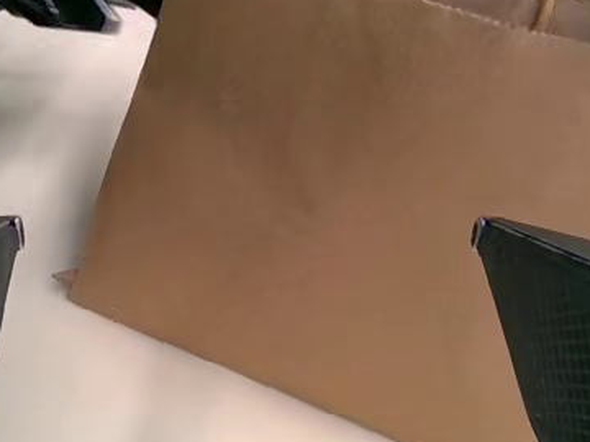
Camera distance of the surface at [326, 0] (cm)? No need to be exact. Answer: 20 cm
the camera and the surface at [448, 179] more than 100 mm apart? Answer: Yes
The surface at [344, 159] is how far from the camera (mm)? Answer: 218 mm
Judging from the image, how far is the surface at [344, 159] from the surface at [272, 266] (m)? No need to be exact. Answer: 0.05 m
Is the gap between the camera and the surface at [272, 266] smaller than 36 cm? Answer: Yes
